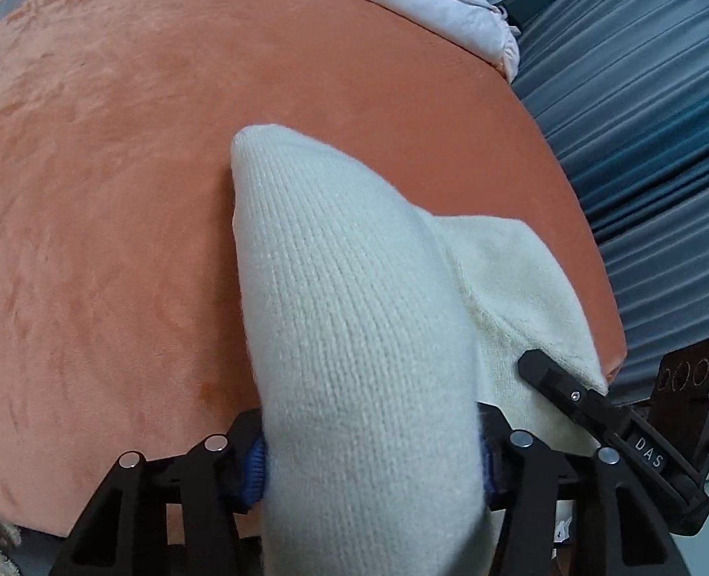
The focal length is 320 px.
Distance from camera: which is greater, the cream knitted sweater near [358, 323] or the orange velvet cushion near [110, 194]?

The orange velvet cushion.

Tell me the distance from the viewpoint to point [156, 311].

6.3in.

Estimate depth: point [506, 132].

27.2in.

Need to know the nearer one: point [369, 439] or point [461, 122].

Point [369, 439].

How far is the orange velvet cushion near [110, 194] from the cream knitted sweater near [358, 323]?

7.8in.

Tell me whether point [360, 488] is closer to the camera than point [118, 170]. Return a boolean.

True

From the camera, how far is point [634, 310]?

34.7in.

